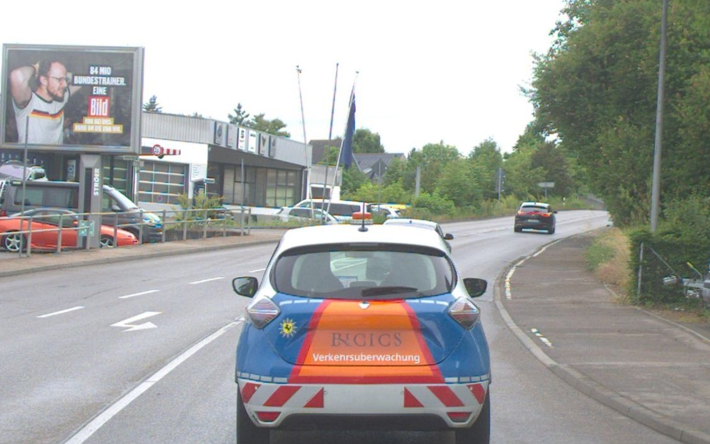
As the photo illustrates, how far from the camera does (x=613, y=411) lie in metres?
18.1

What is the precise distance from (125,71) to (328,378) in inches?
1786

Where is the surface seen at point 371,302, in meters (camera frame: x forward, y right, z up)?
(13.78, 0.11, -0.51)

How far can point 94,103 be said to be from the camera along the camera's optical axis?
5843cm

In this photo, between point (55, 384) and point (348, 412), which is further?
point (55, 384)

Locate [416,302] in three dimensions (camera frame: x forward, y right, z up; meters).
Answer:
(13.82, 0.39, -0.51)

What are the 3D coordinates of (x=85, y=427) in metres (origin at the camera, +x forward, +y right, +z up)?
(16.45, -2.03, -1.53)

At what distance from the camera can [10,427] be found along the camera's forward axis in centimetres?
1612

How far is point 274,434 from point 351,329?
0.81 m

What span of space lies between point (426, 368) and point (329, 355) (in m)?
0.62

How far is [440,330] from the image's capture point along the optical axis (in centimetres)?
1358

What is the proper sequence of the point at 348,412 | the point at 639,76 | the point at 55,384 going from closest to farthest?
the point at 348,412, the point at 55,384, the point at 639,76

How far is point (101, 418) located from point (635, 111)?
48456mm

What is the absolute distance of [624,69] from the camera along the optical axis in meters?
66.4

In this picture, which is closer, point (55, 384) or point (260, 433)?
point (260, 433)

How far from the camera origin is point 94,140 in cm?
5833

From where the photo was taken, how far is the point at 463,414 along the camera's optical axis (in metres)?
13.6

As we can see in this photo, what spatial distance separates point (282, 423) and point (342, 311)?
0.79 m

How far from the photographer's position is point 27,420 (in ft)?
55.4

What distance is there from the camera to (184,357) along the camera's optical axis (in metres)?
23.9

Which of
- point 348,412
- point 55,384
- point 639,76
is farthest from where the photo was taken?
point 639,76

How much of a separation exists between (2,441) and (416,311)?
348 centimetres
